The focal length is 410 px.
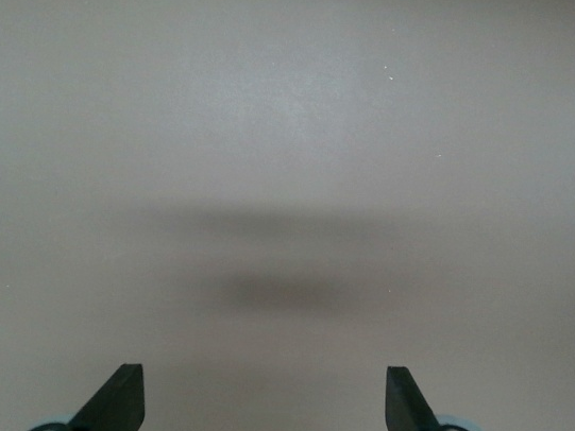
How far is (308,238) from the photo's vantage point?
46.7 centimetres

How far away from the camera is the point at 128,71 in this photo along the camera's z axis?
43.9cm

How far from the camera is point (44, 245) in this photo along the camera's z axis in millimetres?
467

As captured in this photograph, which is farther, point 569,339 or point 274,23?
point 569,339

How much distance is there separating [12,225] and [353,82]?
411 millimetres

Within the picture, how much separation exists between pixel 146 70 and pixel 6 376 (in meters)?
0.397

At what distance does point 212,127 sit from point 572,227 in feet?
1.382

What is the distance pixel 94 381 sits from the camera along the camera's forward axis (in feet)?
1.725

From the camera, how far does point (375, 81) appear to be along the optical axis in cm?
44.1

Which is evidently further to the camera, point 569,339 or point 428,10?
point 569,339

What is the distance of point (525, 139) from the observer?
1.473 feet

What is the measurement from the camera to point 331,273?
473mm

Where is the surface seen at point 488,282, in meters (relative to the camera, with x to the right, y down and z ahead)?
(0.233, 0.078, 0.473)

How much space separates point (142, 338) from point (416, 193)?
1.171 feet

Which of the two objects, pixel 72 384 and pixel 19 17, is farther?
pixel 72 384

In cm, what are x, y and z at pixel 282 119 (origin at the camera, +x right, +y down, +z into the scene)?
(-0.6, -10.4, 44.7)

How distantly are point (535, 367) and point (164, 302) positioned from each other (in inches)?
17.66

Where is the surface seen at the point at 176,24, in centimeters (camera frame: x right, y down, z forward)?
(-11.5, -19.9, 43.3)

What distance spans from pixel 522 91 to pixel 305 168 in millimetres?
248

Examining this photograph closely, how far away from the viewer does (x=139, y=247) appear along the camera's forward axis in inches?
18.36

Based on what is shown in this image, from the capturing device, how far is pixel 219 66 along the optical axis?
43.9 centimetres
